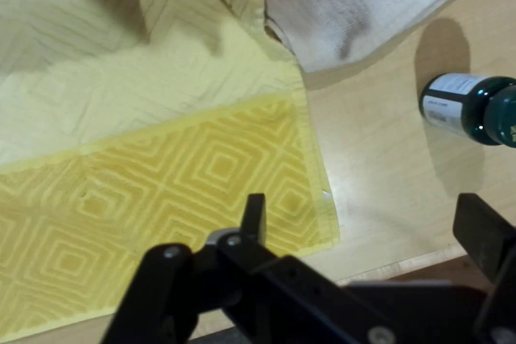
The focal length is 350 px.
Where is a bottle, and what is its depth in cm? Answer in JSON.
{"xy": [493, 110], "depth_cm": 23.1}
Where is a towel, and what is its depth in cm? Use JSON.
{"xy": [331, 31], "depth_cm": 27.7}
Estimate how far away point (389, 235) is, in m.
0.367
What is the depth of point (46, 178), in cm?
31.2
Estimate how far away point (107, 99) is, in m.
0.293
